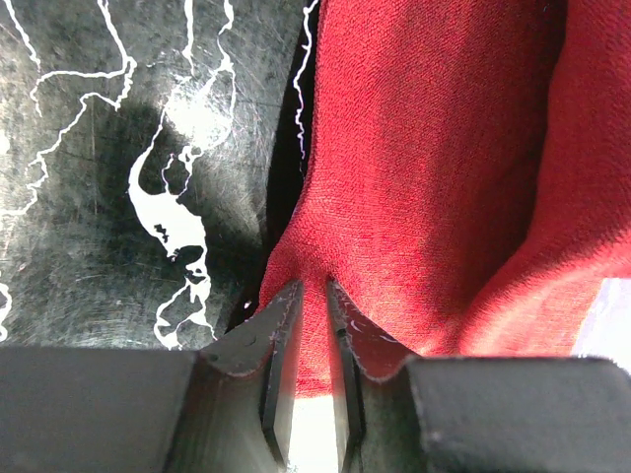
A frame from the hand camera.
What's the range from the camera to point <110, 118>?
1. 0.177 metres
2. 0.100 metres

2. 0.100 metres

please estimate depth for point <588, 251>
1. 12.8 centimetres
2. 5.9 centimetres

1. 12.8 centimetres

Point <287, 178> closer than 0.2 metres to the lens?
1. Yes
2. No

1. Yes

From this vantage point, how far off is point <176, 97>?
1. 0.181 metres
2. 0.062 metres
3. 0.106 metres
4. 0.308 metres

3. 0.106 metres

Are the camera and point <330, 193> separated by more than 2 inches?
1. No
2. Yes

2. Yes

